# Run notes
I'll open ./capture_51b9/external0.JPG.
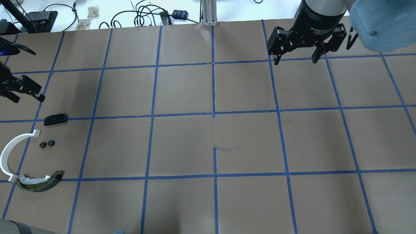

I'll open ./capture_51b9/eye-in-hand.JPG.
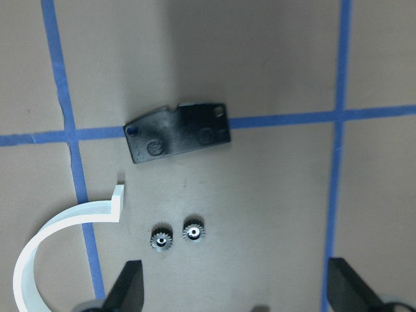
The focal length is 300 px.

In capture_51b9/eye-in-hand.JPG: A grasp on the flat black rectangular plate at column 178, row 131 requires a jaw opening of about 1.6 inches.
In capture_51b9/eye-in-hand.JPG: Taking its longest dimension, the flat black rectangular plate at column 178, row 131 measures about 3.5 inches.
